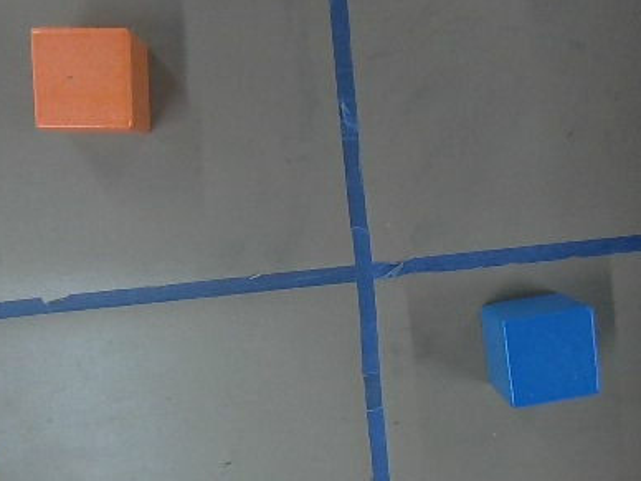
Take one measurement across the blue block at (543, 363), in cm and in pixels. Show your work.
Actual size ≈ 5.8 cm
Edges: (535, 298), (548, 401)
Size in the image = sqrt((548 - 535)^2 + (401 - 298)^2) = 104 px
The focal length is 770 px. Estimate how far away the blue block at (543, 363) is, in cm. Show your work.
Depth = focal length * actual size / size in the image = 770 * 5.8 / 104 = 42.9 cm
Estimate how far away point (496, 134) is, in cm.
43.5
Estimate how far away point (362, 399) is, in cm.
46.5
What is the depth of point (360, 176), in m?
0.439
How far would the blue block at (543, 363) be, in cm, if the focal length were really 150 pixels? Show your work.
Depth = focal length * actual size / size in the image = 150 * 5.8 / 104 = 8.4 cm
